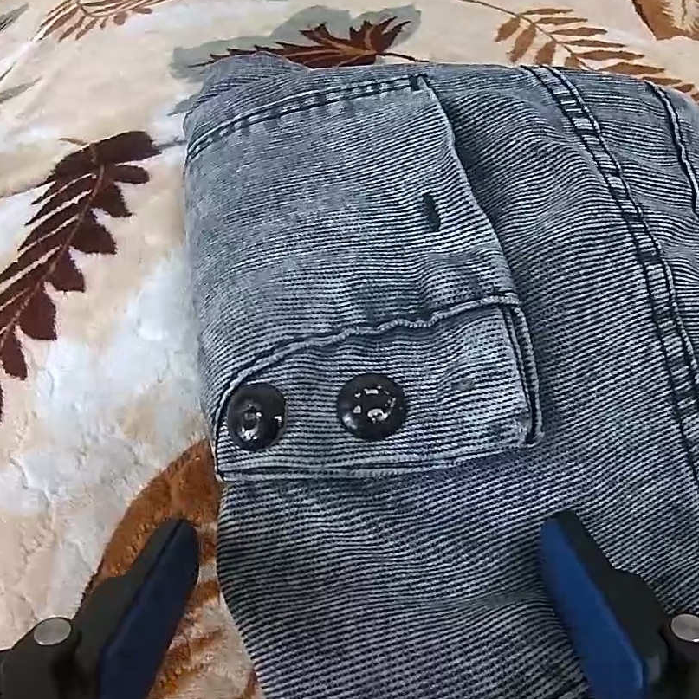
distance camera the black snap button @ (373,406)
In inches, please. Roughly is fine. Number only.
4
